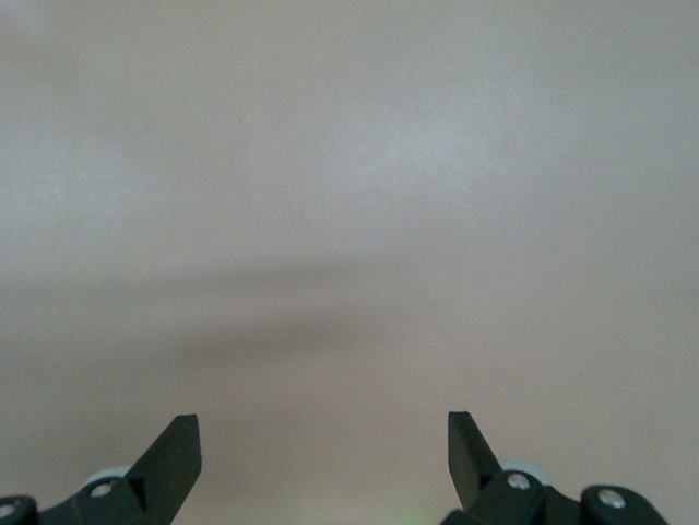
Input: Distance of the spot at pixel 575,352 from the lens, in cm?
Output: about 62.8cm
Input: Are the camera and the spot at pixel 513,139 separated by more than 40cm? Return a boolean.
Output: true
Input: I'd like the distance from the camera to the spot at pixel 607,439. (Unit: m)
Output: about 0.648m
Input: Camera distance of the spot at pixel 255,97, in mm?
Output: about 583mm
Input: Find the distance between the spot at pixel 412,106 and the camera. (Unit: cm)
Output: about 58.0cm
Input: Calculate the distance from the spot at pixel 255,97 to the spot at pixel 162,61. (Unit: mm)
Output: about 137mm
